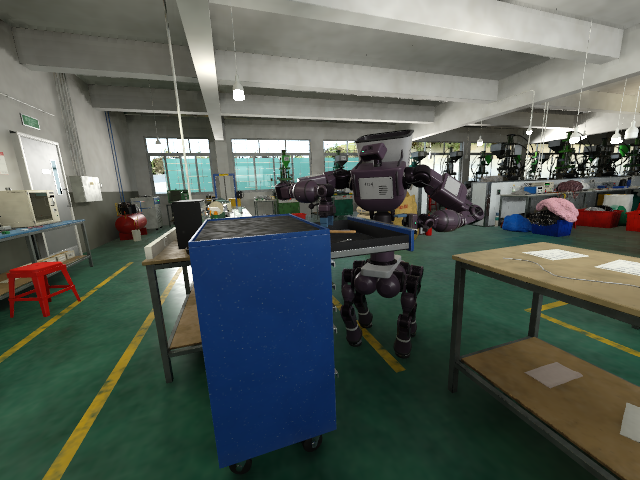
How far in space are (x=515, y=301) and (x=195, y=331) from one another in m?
2.739

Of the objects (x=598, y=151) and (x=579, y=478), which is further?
(x=598, y=151)

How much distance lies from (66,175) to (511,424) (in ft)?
23.417

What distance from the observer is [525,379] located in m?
1.239

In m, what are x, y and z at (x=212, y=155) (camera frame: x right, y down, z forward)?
(-3.796, -2.984, 9.433)

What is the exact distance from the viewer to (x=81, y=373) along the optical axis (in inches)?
67.73

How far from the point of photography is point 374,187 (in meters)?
1.581

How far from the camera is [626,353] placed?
1.701 m

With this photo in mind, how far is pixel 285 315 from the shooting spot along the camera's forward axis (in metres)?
0.949

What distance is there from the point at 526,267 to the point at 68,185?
22.902 ft

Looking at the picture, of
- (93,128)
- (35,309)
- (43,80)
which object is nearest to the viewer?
(35,309)

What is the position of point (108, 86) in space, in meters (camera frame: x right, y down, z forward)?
(-5.021, -3.644, 6.341)

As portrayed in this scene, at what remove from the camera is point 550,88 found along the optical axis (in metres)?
5.958

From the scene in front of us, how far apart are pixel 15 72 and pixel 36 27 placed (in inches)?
30.19

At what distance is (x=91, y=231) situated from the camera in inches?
225.20

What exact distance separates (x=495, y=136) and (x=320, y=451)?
52.895ft

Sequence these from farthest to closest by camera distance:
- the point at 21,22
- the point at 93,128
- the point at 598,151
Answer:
the point at 598,151 > the point at 93,128 > the point at 21,22

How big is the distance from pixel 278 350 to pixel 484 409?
3.695 ft

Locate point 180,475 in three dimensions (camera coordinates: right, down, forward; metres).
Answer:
(-0.563, 0.950, 1.077)

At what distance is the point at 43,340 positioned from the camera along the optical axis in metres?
2.136

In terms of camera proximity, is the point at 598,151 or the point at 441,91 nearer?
the point at 441,91

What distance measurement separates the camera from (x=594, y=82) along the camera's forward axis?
5252mm

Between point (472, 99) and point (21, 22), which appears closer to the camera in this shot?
point (21, 22)
